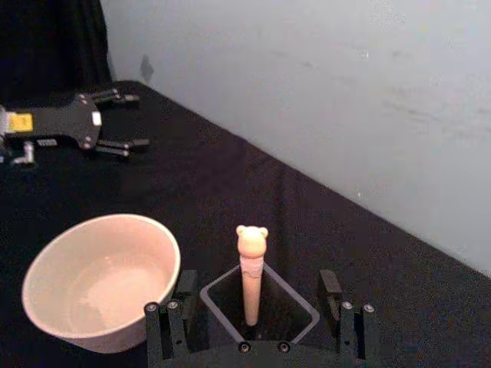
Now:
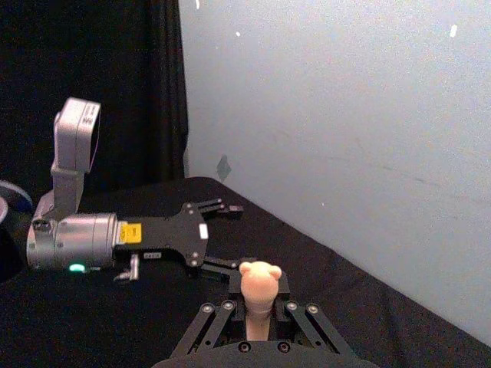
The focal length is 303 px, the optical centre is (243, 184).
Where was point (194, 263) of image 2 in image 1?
[87, 146]
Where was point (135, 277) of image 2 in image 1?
[30, 160]
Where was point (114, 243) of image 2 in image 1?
[4, 132]
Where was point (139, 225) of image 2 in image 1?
[29, 114]
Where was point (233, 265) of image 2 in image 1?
[126, 146]
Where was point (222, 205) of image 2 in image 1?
[118, 96]
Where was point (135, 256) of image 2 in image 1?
[28, 143]
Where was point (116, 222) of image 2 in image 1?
[5, 113]
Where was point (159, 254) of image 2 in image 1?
[54, 141]
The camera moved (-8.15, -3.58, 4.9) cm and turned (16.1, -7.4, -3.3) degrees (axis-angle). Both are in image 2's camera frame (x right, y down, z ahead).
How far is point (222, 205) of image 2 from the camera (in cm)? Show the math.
Same point in image 1: (118, 96)
Lens distortion: small
Corrected for the turn = (118, 96) rotated by (-16.1, 7.4, 3.3) degrees = (168, 180)
Disparity in x = 168 - 222 = -54 px
Pixels from centre = 168 - 243 = -75 px
Depth = (focal length * move right - pixels from centre * move ahead) / disparity = (303 * (-8.15) - (-75) * 4.9) / (-54) = (-2469.45 - (-367.5)) / (-54) = -2101.95 / (-54) = 38.9 cm
